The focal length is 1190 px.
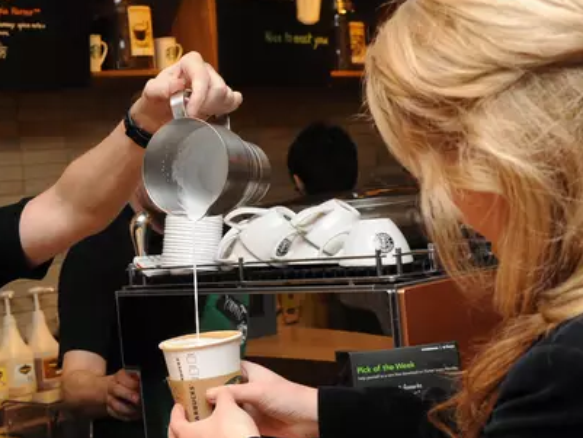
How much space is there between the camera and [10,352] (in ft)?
12.4

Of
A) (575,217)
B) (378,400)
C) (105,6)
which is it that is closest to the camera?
(575,217)

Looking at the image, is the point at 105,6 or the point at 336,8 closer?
the point at 105,6

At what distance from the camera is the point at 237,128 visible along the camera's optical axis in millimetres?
5257

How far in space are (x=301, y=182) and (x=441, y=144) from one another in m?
2.98

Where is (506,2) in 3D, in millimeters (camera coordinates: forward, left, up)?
(1086, -187, 190)

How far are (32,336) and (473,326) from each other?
2322 mm

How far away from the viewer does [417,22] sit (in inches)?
45.1

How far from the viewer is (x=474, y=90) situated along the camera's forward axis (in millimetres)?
1088

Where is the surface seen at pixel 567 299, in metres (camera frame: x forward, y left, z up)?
(1.07, -0.24, -0.07)

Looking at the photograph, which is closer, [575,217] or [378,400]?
[575,217]

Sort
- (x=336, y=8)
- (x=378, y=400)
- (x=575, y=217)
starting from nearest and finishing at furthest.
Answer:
1. (x=575, y=217)
2. (x=378, y=400)
3. (x=336, y=8)

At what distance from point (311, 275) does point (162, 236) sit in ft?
2.14

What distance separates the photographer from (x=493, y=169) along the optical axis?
1.09 m

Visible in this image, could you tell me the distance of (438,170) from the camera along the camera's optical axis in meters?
1.16

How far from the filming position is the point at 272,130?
5.41m

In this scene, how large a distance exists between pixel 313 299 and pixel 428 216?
1.87ft

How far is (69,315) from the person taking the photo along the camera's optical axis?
295cm

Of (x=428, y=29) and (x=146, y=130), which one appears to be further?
(x=146, y=130)

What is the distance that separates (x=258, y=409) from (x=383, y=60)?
0.61m

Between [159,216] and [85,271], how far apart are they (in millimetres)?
542

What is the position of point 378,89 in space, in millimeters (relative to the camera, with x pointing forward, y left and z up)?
(1171, -83, 124)

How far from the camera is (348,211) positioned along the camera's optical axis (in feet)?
6.24
